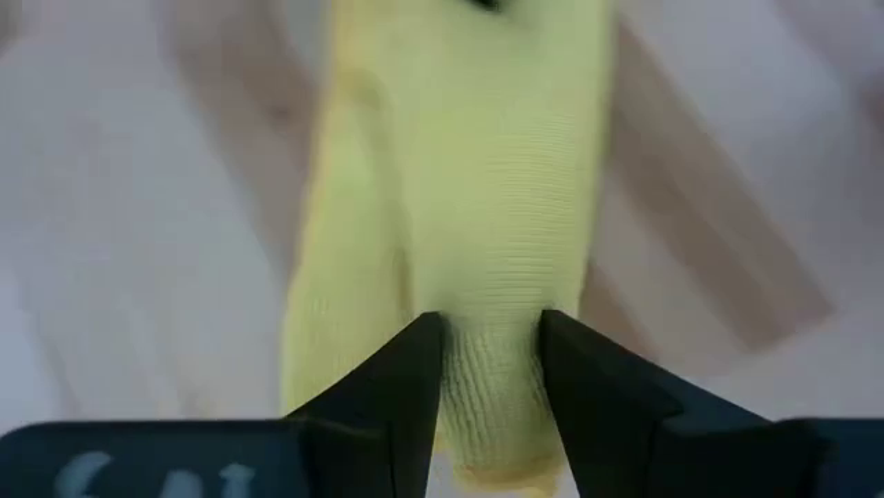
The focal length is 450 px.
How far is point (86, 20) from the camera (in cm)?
16.6
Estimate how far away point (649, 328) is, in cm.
11.8
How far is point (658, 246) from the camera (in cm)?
11.9
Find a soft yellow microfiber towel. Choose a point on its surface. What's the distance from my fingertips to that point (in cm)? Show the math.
Where the fingertips would meet: at (487, 331), depth ≈ 11.0 cm
Soft yellow microfiber towel: at (449, 223), depth ≈ 10.3 cm
Ahead = object depth − fingertip depth = 10.3 − 11.0 = -0.7 cm
Right of the fingertips ≈ -0.9 cm
Down from the fingertips ≈ -2.6 cm
Distance = √(ahead² + right² + down²) = √((-0.7)² + (-0.9)² + (-2.6)²) = 2.8 cm
